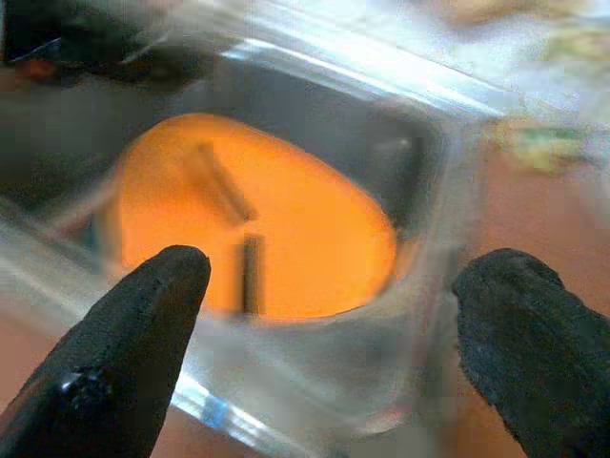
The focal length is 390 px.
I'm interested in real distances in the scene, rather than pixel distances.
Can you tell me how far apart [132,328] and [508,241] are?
282mm

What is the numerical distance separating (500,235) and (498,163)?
0.421 ft

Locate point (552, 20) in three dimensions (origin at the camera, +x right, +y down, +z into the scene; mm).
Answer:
(271, -221, 410)

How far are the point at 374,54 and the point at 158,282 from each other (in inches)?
19.37

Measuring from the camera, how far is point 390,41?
18.97 inches

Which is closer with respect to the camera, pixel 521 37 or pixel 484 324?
pixel 484 324

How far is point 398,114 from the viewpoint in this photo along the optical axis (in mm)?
424

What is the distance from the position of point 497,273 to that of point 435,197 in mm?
229

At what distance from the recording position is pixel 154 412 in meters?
0.070

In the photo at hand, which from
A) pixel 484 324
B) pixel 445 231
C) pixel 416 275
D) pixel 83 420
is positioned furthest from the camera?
pixel 445 231

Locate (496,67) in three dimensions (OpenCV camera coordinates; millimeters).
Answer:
(228, -185, 447)

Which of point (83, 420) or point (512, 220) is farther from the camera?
point (512, 220)

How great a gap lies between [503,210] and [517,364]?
0.279m

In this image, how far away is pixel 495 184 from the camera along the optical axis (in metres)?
0.354

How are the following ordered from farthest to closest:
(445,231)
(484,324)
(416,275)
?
(445,231) > (416,275) > (484,324)

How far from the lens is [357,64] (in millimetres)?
495

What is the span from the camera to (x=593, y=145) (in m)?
0.419

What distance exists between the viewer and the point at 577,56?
0.325 m

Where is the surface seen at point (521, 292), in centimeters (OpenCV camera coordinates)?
(4.4, 1.3, 7.6)

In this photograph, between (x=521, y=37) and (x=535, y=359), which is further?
(x=521, y=37)

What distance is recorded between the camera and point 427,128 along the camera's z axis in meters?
0.409

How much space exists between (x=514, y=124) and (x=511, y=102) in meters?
0.021

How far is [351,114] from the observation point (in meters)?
0.450
